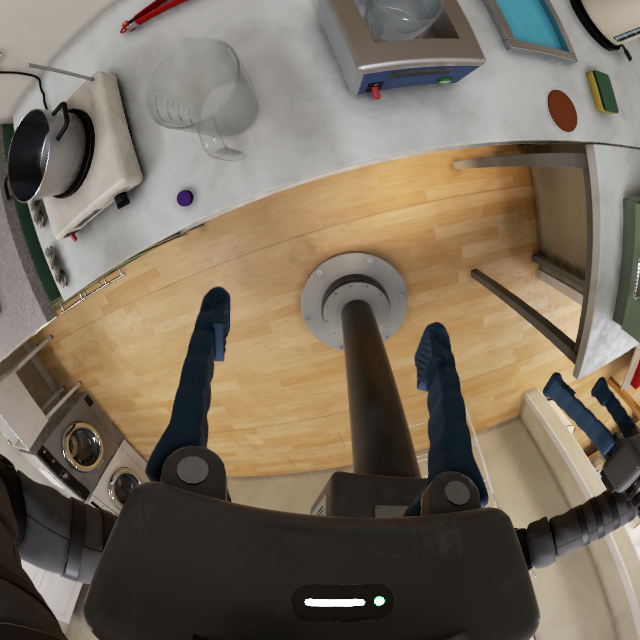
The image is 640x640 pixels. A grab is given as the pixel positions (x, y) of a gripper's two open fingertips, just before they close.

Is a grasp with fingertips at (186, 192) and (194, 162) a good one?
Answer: No

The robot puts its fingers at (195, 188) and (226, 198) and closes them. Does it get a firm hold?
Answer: No

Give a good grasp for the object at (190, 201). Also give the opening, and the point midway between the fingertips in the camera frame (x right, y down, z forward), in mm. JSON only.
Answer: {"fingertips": [[185, 183], [187, 212]], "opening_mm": 49, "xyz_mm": [-220, -201, 389]}

